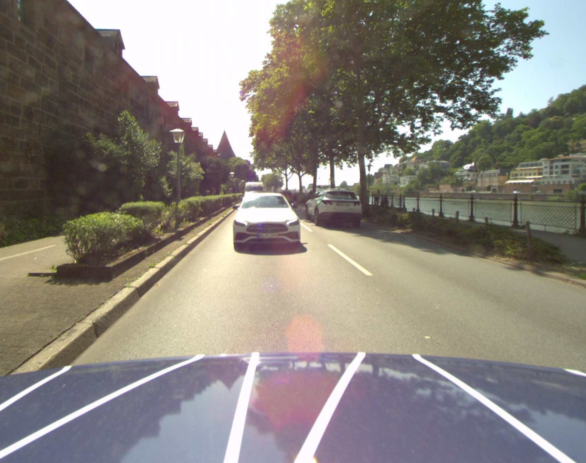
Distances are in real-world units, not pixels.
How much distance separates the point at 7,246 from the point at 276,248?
6.80 m

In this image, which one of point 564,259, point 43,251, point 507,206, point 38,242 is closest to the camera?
point 43,251

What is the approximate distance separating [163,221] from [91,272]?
3682mm

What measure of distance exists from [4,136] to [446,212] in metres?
19.7

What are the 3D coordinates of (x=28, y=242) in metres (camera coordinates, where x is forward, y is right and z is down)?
(7.75, -7.18, 0.32)

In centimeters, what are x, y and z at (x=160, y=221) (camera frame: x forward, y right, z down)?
(756, -338, -24)

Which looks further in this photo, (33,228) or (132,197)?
(132,197)

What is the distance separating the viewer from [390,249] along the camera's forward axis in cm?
947

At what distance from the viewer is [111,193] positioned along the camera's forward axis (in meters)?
12.2

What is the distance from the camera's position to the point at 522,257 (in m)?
7.75

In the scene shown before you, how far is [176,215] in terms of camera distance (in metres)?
9.23

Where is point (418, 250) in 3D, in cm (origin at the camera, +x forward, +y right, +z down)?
(963, 352, 49)

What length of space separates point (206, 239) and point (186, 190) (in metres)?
19.2

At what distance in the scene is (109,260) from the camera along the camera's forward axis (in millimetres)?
5513

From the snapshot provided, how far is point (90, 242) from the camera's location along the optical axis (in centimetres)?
476

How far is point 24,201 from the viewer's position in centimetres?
939

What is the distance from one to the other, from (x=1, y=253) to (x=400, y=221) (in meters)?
13.1

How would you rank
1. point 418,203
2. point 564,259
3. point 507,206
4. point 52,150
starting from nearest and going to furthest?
point 564,259 < point 52,150 < point 507,206 < point 418,203

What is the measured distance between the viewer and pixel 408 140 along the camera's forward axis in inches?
1385

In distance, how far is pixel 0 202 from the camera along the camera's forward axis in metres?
8.35

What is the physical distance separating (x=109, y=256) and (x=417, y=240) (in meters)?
9.63

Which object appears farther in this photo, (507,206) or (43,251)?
(507,206)

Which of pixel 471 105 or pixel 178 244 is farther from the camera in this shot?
pixel 471 105
